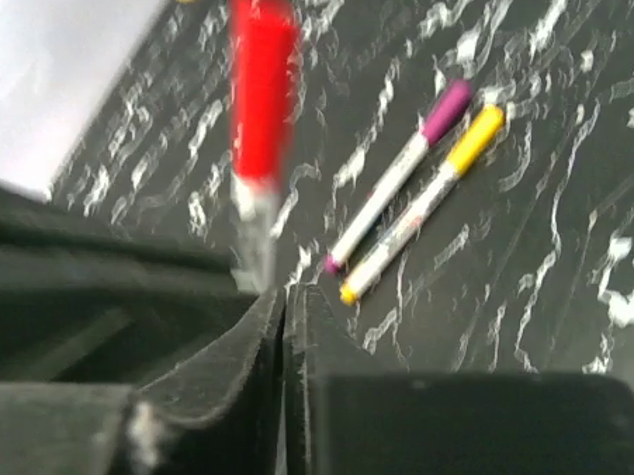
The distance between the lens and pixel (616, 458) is 31mm.
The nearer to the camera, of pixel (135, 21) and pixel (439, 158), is pixel (439, 158).
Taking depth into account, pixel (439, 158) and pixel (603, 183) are 96mm apart.
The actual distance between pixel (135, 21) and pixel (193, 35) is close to 120mm.
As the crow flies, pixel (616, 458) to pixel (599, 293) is 257mm.
